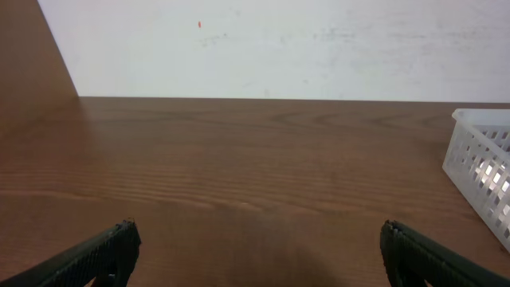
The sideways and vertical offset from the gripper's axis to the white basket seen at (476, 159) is 256 mm to the right and 75 mm down.
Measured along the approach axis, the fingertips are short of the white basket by 189 mm.
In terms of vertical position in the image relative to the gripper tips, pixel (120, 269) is further down.
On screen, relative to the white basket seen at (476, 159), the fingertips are lower.
